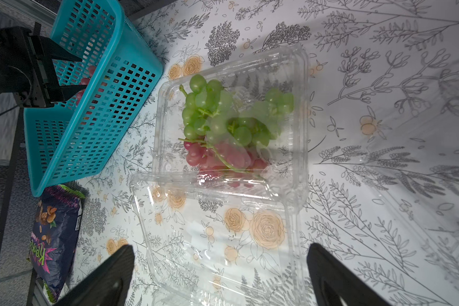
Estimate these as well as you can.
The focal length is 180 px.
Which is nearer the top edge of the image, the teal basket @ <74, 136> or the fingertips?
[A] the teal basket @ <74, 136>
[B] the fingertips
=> A
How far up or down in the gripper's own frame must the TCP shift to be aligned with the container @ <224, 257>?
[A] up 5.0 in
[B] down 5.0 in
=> B
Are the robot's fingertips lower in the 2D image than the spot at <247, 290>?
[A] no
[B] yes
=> A
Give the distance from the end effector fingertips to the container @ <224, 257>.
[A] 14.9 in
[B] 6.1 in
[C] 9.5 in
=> B
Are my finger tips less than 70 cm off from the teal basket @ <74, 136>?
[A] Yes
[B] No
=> A
